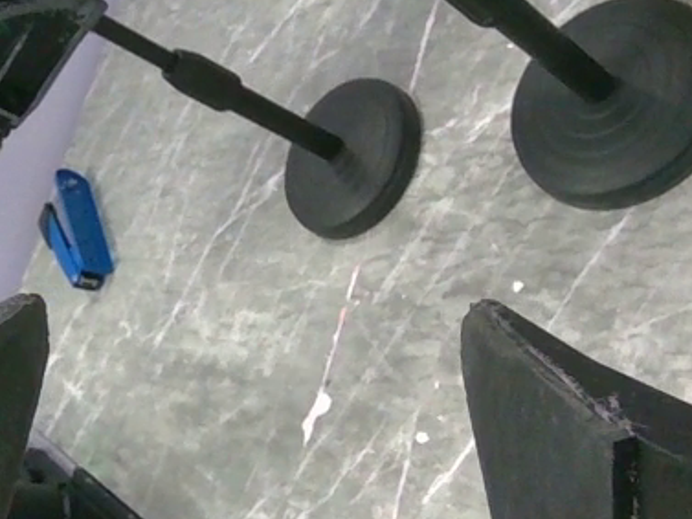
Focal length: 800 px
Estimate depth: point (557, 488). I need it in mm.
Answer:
approximately 100 mm
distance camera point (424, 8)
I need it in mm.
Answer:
approximately 523 mm
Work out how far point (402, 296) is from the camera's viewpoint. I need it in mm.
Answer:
approximately 470 mm
